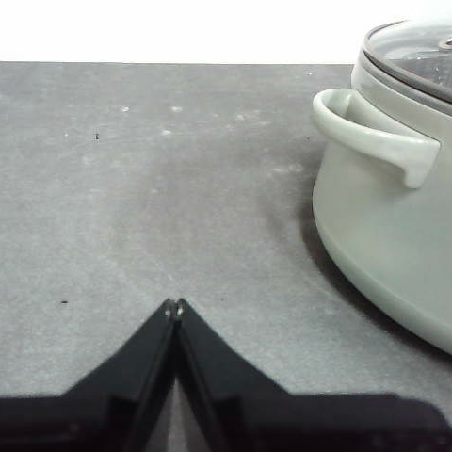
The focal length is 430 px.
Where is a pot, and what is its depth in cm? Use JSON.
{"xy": [390, 201], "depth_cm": 21.9}
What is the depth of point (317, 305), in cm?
27.3
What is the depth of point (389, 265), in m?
0.229
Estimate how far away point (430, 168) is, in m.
0.193
